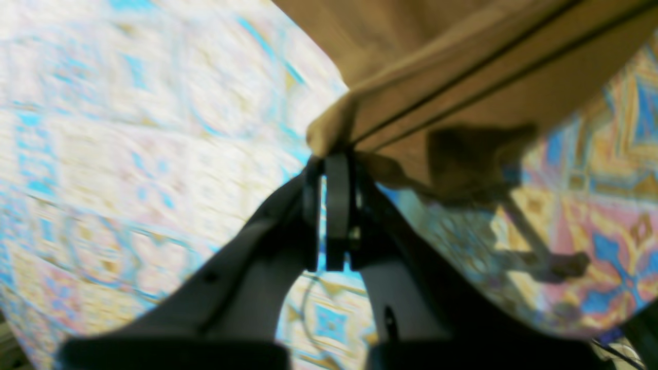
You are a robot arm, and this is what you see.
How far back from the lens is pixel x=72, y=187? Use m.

0.292 metres

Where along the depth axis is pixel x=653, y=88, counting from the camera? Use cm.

14.4 centimetres

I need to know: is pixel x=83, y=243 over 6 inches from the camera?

yes

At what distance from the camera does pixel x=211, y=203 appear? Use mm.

243 millimetres

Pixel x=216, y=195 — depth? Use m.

0.240 metres

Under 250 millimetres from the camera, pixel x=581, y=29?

yes

